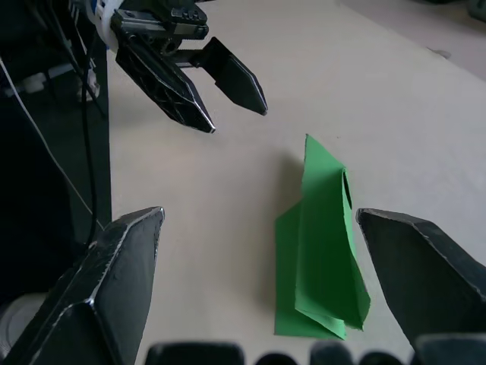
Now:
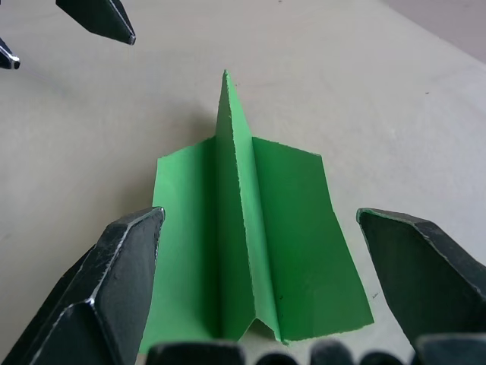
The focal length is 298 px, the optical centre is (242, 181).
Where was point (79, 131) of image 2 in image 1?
[218, 167]
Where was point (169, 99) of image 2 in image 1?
[284, 146]
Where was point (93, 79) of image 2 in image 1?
[222, 126]
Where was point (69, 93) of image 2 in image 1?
[206, 136]
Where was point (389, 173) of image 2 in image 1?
[477, 219]
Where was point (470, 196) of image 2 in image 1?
out of view
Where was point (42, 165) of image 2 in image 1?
[195, 190]
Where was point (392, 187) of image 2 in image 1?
[481, 231]
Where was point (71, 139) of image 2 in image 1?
[213, 172]
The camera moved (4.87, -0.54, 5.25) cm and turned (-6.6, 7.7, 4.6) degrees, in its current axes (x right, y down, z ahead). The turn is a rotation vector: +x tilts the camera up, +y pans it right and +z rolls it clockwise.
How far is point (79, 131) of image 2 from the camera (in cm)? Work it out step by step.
Same point in image 1: (218, 167)
Lens distortion: small
Corrected for the turn = (218, 167) rotated by (6.6, -7.7, -4.6) degrees = (174, 135)
Shift in x = 174 - 79 = 95 px
Pixels from centre = 174 - 242 = -68 px
Depth = (focal length · move right - pixels from centre · move ahead) / shift = (298 · 4.87 - (-68) · 5.25) / 95 = (1451.26 - (-357)) / 95 = 1808.26 / 95 = 19.0 cm
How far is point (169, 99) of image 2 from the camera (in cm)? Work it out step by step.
Same point in image 1: (284, 146)
Lens distortion: small
Corrected for the turn = (284, 146) rotated by (6.6, -7.7, -4.6) degrees = (240, 109)
Shift in x = 240 - 169 = 71 px
Pixels from centre = 240 - 242 = -2 px
Depth = (focal length · move right - pixels from centre · move ahead) / shift = (298 · 4.87 - (-2) · 5.25) / 71 = (1451.26 - (-10.5)) / 71 = 1461.76 / 71 = 20.6 cm
